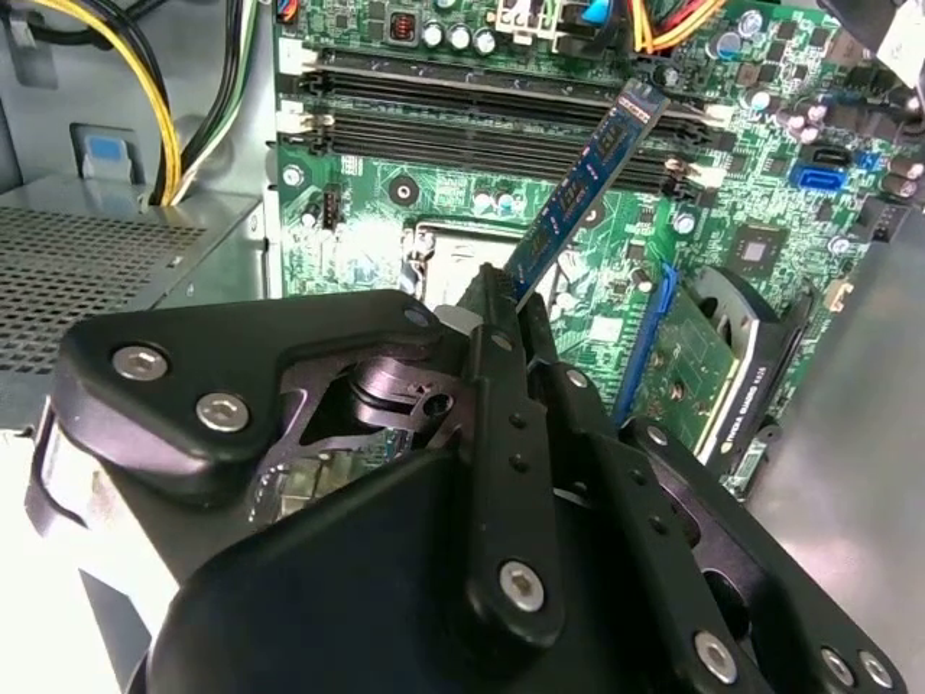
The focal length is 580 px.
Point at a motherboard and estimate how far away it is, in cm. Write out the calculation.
Position in the image: (435, 119)
Edge pixels: (275, 27), (853, 287)
Apparent size = √((853 - 275)² + (287 - 27)²) = 634 px
Physical size ≈ 25.0 cm
Depth = focal length · physical size / apparent size = 580 · 25.0 / 634 = 22.9 cm
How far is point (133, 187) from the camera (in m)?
0.233
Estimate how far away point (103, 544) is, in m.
0.073
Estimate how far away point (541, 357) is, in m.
0.138
